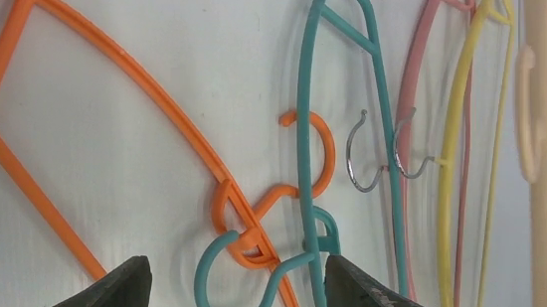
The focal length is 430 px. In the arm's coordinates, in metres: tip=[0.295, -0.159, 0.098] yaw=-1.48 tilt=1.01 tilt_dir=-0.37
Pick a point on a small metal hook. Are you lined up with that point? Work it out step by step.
Small metal hook: pixel (363, 190)
Spot straight below the gripper: (138, 245)
Gap right in the image: about 0.180 m
Gap up in the image: about 0.031 m
Image right, in the arm's axes = (cos(yaw), sin(yaw)) = (cos(-1.48), sin(-1.48)) = (0.091, -0.996)
Image up, in the arm's axes = (-sin(yaw), cos(yaw)) = (0.996, 0.091)
Move = gap right * image right + gap up * image up = 0.180 * (0.091, -0.996) + 0.031 * (0.996, 0.091) = (0.047, -0.176) m
Target = tip + move = (0.295, -0.159) + (0.047, -0.176) = (0.342, -0.335) m
Distance to move = sqrt(0.047^2 + (-0.176)^2) = 0.182 m
Lined up (within 0.02 m)? 0.182 >= 0.02, so no
